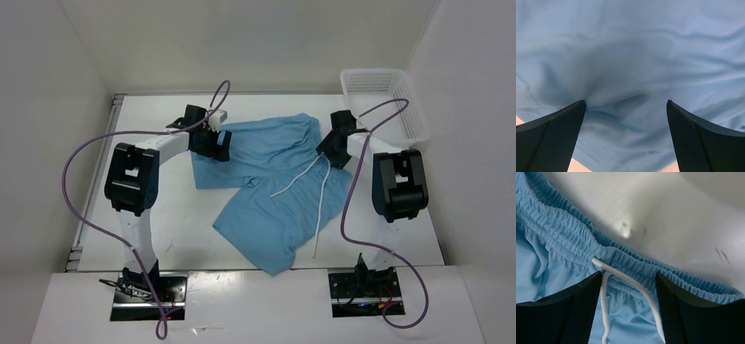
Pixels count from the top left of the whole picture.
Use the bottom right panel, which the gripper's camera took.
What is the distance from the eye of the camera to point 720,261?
0.133 meters

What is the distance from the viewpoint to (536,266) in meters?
0.174

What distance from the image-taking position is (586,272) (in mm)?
160

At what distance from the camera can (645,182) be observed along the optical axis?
123 mm

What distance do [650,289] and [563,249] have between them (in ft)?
0.339

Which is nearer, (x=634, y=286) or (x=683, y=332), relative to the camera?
(x=683, y=332)

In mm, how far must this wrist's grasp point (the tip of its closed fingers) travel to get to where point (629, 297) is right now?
29

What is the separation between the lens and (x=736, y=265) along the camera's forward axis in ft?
0.430

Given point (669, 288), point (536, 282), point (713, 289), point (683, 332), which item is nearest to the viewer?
point (683, 332)

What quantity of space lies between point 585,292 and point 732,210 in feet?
0.438

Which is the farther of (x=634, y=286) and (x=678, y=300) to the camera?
(x=634, y=286)

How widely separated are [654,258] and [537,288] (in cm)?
16.4

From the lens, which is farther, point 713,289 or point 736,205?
point 713,289

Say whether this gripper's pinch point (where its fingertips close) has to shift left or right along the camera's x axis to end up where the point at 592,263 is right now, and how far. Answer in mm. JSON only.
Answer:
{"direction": "left", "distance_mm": 39}

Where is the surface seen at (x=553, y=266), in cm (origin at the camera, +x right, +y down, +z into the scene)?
(-9.5, 1.1, 16.6)

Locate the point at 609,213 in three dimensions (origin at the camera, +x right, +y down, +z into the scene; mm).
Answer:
(-25, -44, 143)

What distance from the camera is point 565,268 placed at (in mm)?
160

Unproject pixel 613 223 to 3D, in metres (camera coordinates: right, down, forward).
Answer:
(-0.021, -0.035, 0.146)

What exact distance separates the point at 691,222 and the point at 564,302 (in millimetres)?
117

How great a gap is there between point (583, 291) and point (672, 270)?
9.0cm

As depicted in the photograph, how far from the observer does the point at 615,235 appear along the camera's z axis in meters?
0.151

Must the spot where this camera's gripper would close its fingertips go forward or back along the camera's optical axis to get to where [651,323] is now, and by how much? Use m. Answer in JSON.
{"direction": "forward", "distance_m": 0.022}

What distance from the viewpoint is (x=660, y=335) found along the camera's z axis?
165 millimetres

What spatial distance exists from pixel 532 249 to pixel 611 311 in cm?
12.0

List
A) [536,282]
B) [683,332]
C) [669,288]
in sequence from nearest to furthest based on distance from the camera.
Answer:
[683,332] → [669,288] → [536,282]

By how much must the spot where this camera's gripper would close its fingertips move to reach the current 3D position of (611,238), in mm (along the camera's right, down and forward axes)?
(-18, -38, 1)

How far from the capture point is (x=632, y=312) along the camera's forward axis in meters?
0.158
